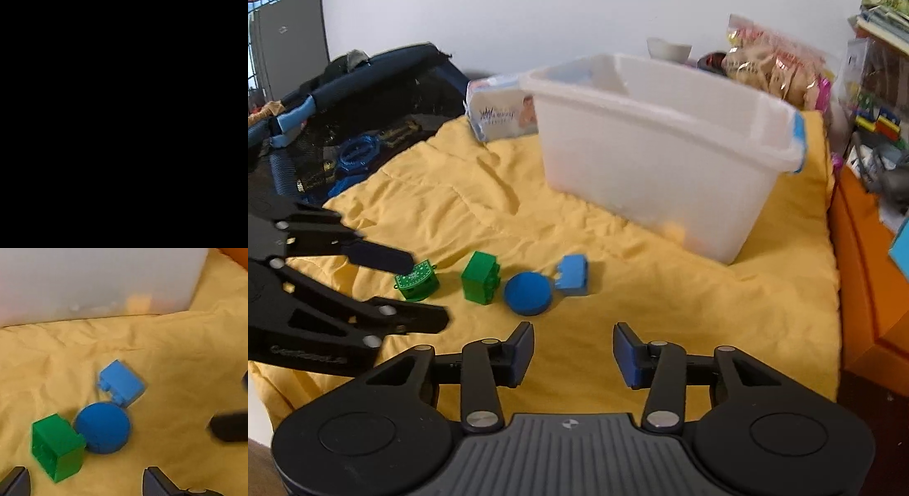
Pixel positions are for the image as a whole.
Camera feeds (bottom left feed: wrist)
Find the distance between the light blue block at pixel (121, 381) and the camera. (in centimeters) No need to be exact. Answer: 26
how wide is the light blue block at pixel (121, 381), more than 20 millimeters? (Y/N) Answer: Y
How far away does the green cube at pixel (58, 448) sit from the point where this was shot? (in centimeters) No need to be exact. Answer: 21
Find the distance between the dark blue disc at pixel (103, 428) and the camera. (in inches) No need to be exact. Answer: 10
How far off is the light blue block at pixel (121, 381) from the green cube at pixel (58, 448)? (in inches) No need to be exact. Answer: 3
